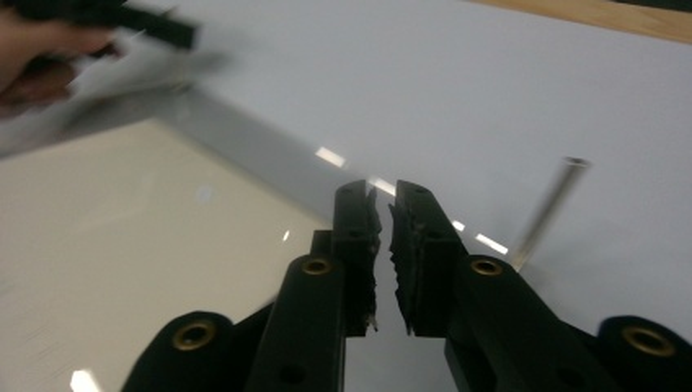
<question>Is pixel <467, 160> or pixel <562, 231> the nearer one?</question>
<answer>pixel <562, 231></answer>
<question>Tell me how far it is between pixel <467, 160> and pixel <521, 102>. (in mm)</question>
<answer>64</answer>
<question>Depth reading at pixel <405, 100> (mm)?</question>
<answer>267</answer>
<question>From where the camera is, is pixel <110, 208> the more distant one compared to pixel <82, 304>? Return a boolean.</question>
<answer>True</answer>
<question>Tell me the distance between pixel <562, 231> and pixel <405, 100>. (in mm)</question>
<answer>139</answer>
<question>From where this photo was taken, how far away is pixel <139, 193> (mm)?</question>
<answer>266</answer>
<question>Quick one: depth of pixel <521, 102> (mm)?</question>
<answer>245</answer>
